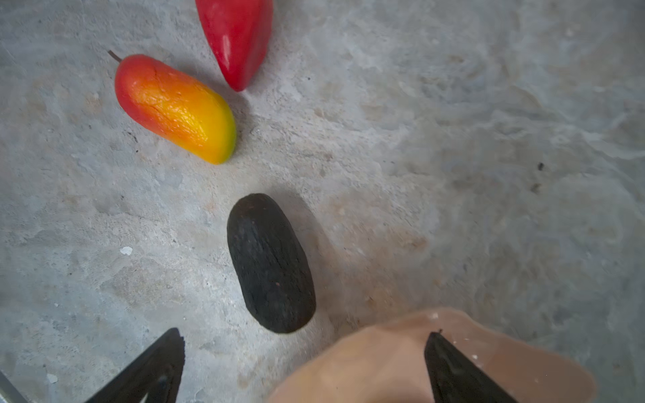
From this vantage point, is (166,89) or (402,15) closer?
(166,89)

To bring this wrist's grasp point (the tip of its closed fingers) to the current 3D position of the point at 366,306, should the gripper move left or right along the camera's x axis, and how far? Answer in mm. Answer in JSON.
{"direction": "right", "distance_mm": 45}

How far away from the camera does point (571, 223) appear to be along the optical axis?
197mm

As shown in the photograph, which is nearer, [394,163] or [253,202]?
[253,202]

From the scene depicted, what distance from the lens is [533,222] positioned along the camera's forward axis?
19.6 cm

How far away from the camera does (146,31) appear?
0.177m

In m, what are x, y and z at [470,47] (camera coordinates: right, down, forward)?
(0.131, -0.128, 0.190)

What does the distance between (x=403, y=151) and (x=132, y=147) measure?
217 mm

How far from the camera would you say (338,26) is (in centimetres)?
18.4

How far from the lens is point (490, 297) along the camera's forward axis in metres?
0.195

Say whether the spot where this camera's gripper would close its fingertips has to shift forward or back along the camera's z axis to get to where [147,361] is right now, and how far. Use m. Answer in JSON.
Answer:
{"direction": "back", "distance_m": 0.019}

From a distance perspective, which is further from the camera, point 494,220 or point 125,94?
point 494,220

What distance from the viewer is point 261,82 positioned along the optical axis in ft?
0.596

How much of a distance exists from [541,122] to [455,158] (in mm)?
81

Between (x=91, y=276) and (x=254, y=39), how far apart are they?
0.682 feet

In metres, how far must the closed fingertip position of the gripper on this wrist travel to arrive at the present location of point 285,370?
0.121

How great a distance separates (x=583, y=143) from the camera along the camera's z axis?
0.644ft

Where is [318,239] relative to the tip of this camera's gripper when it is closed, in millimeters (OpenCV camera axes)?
(4, -27, 92)

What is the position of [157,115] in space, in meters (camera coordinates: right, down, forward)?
(-0.101, -0.057, 0.146)

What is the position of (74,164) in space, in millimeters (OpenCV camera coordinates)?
(-186, -33, 176)

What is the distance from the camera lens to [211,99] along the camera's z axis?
5.93 inches

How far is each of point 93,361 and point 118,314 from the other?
40 millimetres

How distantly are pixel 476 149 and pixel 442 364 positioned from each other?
0.578ft

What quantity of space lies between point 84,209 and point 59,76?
0.319ft

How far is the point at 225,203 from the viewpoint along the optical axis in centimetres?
18.3
